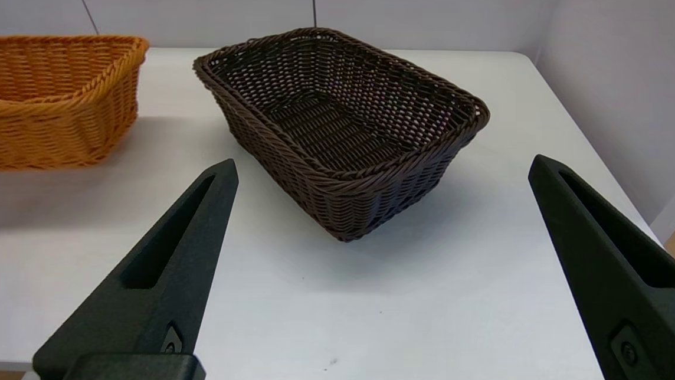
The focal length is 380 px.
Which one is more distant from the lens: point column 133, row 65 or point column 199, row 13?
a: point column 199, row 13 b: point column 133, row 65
a
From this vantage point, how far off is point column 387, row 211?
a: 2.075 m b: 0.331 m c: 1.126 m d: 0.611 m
b
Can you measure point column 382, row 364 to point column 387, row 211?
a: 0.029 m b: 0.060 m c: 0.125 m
c
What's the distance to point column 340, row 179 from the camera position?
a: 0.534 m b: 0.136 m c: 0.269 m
c
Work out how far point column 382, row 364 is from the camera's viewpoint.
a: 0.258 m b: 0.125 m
a
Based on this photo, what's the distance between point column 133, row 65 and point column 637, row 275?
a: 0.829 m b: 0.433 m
b
